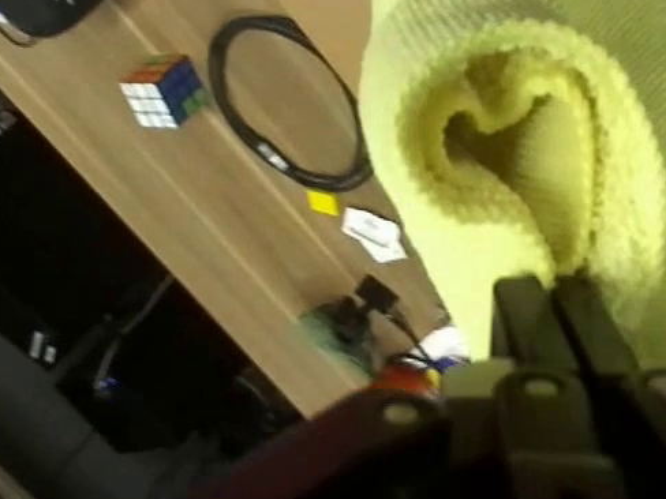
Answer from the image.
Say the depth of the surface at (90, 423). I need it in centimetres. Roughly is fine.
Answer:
About 318 centimetres.
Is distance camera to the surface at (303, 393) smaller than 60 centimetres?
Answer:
no
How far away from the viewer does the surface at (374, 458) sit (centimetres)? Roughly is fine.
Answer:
Approximately 11 centimetres.
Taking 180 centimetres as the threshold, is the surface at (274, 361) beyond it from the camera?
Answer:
no
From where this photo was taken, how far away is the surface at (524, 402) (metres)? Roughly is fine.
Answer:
Estimated at 0.12 metres.
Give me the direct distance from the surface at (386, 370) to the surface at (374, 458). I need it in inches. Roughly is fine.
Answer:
roughly 46 inches
